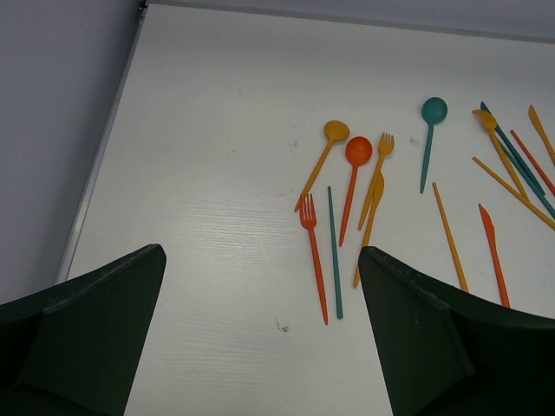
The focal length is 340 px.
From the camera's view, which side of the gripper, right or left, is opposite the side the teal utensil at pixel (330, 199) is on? Left.
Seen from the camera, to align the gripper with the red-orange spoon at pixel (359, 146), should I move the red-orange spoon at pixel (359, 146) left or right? Left.
